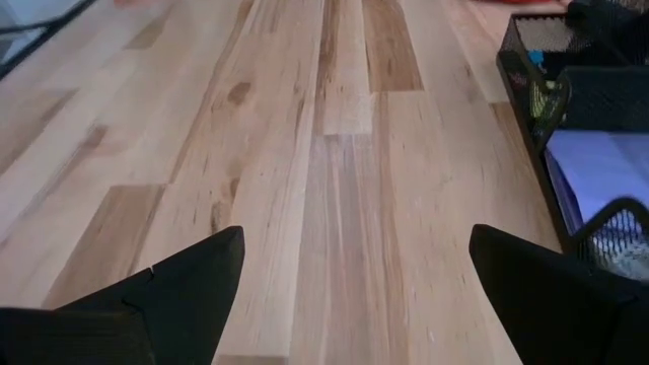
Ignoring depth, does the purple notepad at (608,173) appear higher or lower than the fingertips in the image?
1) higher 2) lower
1

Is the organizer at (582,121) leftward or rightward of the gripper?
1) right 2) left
1

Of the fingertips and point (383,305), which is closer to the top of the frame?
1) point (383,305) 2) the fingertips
2

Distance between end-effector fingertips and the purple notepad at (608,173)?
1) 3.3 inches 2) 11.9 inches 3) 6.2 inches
3

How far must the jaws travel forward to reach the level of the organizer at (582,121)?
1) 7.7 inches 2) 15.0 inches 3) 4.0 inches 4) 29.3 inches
3

